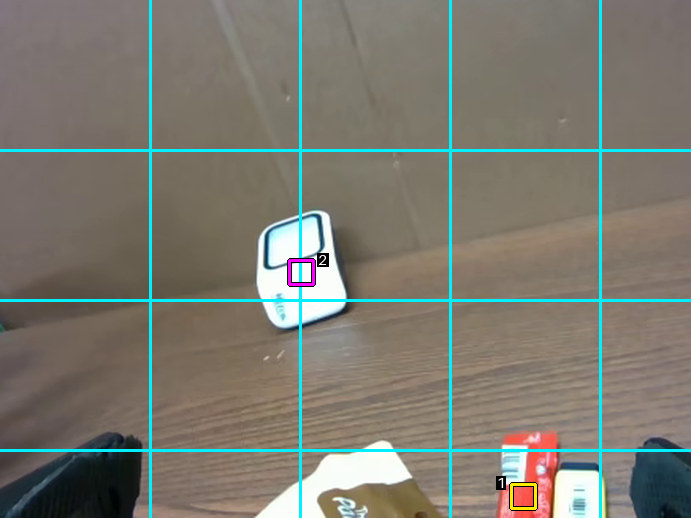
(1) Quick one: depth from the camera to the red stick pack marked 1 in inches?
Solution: 10.9
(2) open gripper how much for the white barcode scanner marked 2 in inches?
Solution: 3.6
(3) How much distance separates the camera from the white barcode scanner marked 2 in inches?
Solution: 21.2
